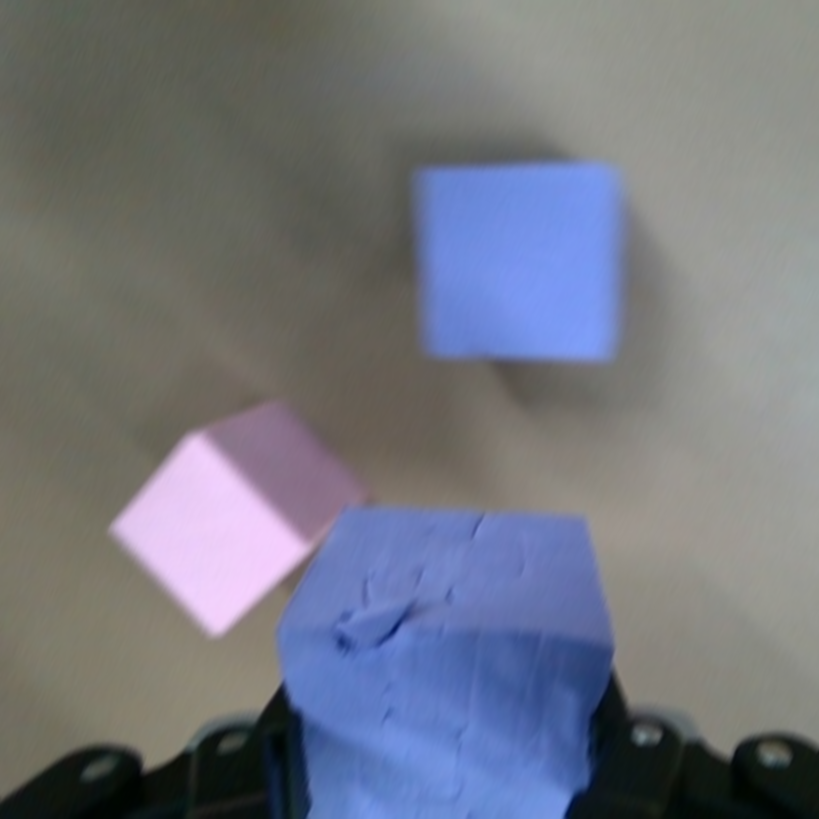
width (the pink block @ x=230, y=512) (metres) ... 0.085
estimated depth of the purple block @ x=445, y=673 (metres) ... 0.122
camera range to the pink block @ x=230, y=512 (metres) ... 0.252
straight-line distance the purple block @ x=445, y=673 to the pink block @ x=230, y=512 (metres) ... 0.158
